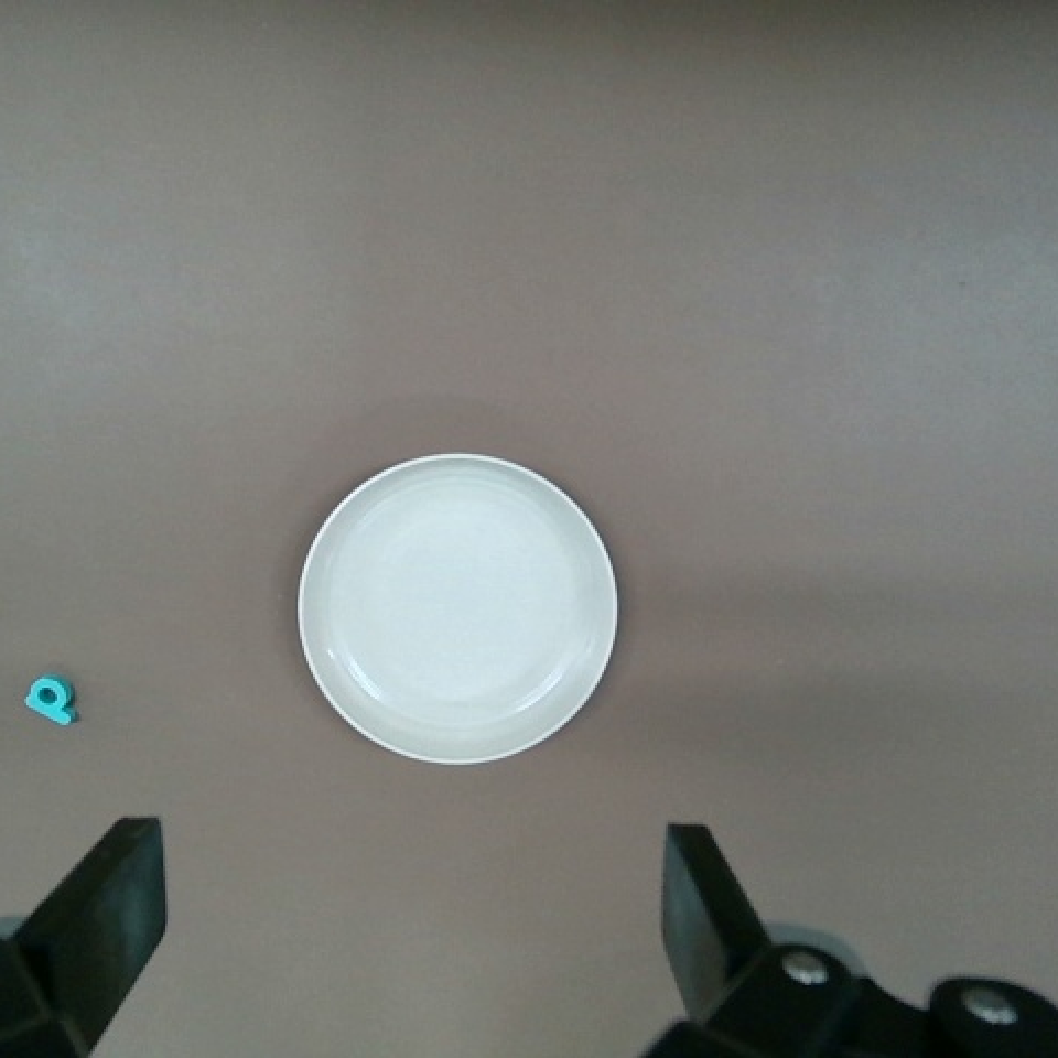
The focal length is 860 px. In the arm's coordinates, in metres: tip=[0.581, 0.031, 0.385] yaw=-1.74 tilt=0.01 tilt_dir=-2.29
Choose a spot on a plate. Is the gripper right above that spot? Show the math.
Plate: at (459, 596)
Spot straight below the gripper: (447, 552)
Gap right in the picture ≈ 0.007 m
Gap up in the picture ≈ -0.028 m
Picture right, in the arm's axes = (cos(yaw), sin(yaw)) = (cos(-1.74), sin(-1.74)) = (-0.168, -0.986)
Picture up, in the arm's axes = (-sin(yaw), cos(yaw)) = (0.986, -0.168)
Move = gap right * picture right + gap up * picture up = 0.007 * (-0.168, -0.986) + (-0.028) * (0.986, -0.168) = (-0.029, -0.002) m
Target = tip + move = (0.581, 0.031) + (-0.029, -0.002) = (0.552, 0.029) m
Distance to move = sqrt((-0.029)^2 + (-0.002)^2) = 0.029 m
Lined up (within 0.02 m)? 0.029 >= 0.02, so no
